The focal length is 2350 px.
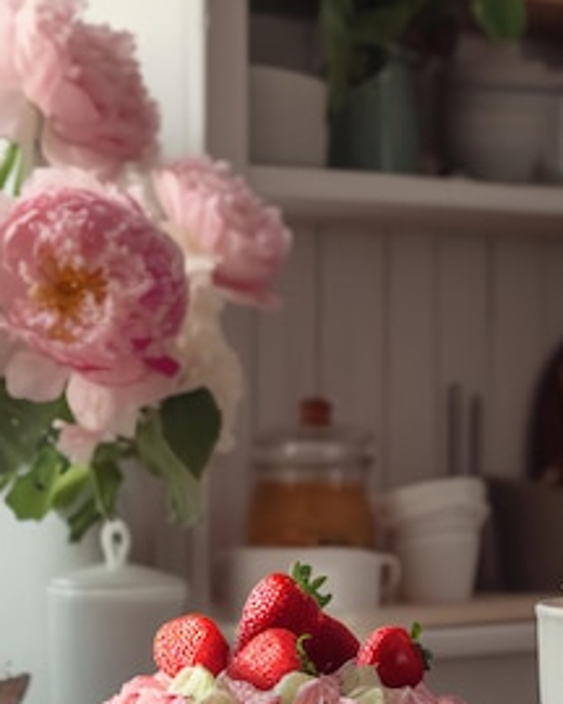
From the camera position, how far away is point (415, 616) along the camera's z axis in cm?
215

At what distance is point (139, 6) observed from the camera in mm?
2088

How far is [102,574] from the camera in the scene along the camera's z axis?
1.83 m

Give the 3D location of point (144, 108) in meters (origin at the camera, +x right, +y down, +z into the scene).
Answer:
(-0.11, -0.19, 1.82)

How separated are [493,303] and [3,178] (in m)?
0.88

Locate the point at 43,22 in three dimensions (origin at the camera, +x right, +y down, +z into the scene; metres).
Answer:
(-0.18, -0.25, 1.77)

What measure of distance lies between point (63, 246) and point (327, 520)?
699 mm

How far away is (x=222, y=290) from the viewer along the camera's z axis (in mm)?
1839

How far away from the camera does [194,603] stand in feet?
6.71

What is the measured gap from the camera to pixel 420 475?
2.52 metres

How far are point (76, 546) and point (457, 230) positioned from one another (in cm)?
68

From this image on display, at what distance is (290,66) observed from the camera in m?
2.36

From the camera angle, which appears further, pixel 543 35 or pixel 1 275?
pixel 543 35

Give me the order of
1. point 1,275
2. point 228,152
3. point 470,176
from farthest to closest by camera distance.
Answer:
point 470,176 > point 228,152 > point 1,275

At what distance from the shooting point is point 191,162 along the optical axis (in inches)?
73.6

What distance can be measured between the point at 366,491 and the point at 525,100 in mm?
463

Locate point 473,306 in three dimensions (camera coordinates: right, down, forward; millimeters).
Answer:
(209, -50, 2575)

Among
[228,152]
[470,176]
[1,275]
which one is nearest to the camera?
[1,275]

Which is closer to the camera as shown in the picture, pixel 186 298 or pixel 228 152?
pixel 186 298

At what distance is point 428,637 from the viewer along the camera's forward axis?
2131 mm

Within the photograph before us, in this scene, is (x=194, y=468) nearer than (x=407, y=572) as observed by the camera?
Yes

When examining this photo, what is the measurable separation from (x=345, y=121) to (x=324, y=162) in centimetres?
8

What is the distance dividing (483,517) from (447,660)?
0.73 feet
